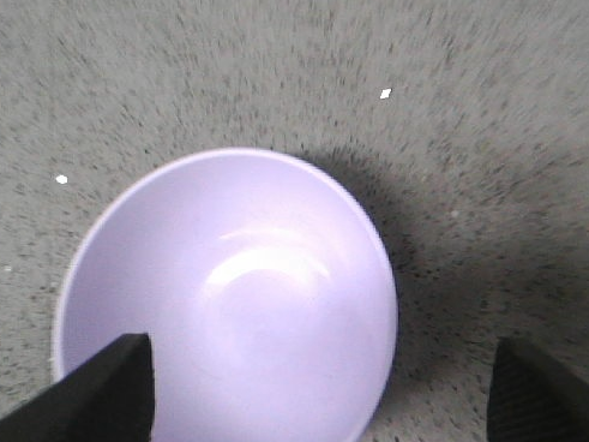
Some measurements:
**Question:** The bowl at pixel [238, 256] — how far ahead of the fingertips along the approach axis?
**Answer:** 0.137 m

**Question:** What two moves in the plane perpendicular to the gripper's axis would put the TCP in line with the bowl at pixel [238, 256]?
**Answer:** 0.037 m left / 0.032 m down

